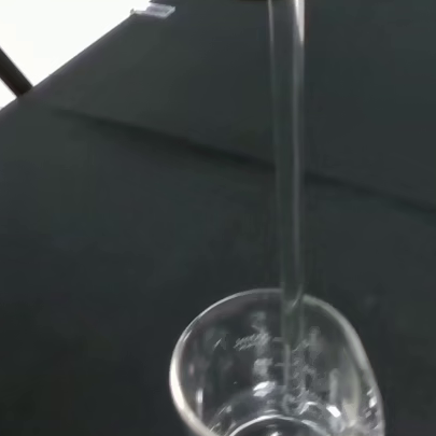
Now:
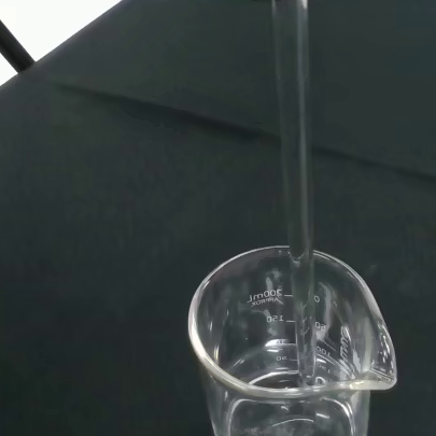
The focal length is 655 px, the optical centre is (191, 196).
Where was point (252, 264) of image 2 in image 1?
[239, 307]
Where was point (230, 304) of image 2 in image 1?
[215, 349]
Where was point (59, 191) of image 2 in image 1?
[53, 220]
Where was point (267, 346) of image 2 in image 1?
[255, 389]
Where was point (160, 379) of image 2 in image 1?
[150, 419]
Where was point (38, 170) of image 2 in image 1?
[32, 198]
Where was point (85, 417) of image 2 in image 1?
out of view
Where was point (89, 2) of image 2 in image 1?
[95, 19]
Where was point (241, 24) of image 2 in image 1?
[239, 48]
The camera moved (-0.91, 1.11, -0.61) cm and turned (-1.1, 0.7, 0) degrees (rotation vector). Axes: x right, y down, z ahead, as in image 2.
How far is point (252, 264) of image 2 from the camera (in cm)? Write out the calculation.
Match in image 1: (239, 307)
Lens distortion: small
Corrected for the turn = (239, 307) rotated by (1.1, -0.7, 0) degrees = (231, 294)
Parallax in y = 294 − 264 = 30 px
Pixels from centre = 294 − 196 = 98 px
Depth = (focal length × move down − pixels from centre × move ahead) ÷ parallax = (655 × 1.11 − 98 × (-0.61)) ÷ 30 = (727.05 − (-59.78)) ÷ 30 = 786.83 ÷ 30 = 26.2 cm
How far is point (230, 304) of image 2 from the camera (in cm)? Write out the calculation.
Match in image 1: (215, 349)
Lens distortion: small
Corrected for the turn = (215, 349) rotated by (1.1, -0.7, 0) degrees = (207, 336)
Parallax in y = 336 − 304 = 32 px
Pixels from centre = 336 − 196 = 140 px
Depth = (focal length × move down − pixels from centre × move ahead) ÷ parallax = (655 × 1.11 − 140 × (-0.61)) ÷ 32 = (727.05 − (-85.4)) ÷ 32 = 812.45 ÷ 32 = 25.4 cm
